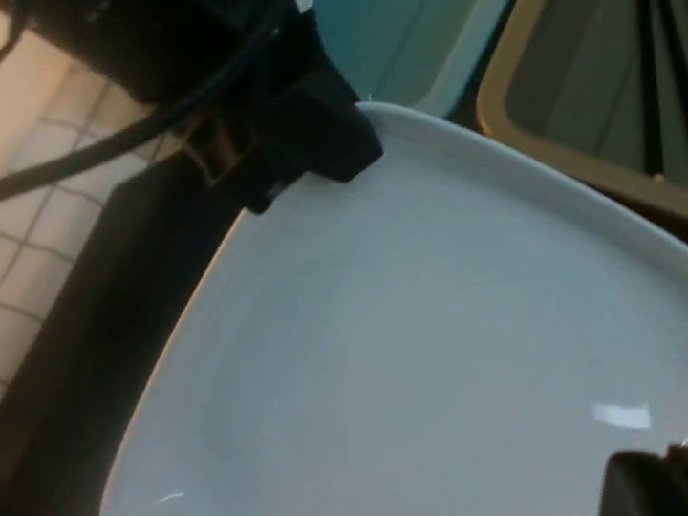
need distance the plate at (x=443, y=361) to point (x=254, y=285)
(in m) 0.082m.
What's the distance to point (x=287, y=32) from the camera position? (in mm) 285mm.
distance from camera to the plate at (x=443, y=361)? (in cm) 34.6cm.
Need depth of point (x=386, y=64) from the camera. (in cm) 56.0cm.
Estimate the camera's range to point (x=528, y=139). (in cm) 42.8cm.
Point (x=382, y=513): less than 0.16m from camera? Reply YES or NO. NO.
